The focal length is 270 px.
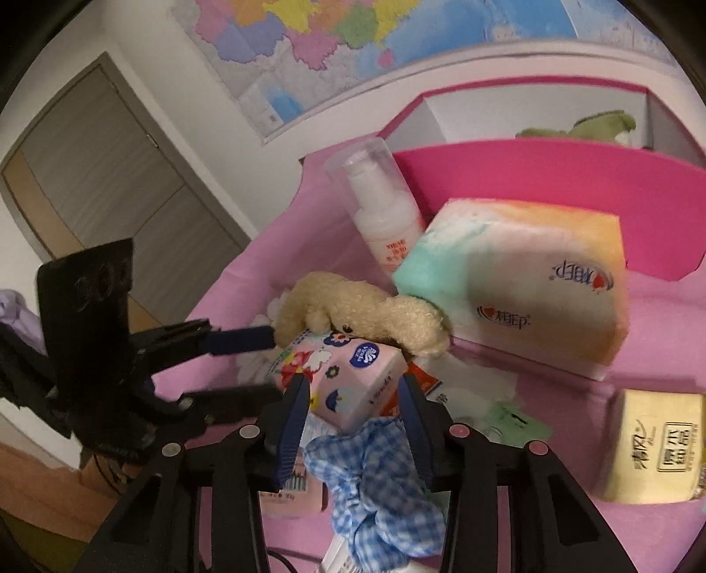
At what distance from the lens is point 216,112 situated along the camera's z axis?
0.628 meters

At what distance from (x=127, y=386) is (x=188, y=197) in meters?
1.386

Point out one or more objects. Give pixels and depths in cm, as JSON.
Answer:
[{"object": "pink box", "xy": [551, 193], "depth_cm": 12.1}, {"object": "large pastel tissue block", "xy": [525, 282], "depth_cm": 10.2}, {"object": "blue checked scrunchie", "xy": [379, 480], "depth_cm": 9.3}]

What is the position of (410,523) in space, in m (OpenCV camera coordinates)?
(0.022, 0.083, 0.080)

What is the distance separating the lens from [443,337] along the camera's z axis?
14.2cm

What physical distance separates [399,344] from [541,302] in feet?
0.252

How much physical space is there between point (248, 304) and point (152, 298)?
116.6 cm

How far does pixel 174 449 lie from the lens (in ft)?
0.205

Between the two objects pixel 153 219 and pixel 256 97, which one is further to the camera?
pixel 153 219

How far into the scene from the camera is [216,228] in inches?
49.52

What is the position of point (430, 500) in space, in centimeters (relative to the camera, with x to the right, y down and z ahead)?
(3.0, 7.5, 8.6)

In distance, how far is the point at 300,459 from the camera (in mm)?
154

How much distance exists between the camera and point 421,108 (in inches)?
9.83

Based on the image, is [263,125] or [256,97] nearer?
[256,97]

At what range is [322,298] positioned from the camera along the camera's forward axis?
0.172 m

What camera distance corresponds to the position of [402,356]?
14.1 centimetres

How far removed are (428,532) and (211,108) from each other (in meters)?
1.063

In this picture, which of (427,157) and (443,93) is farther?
(443,93)
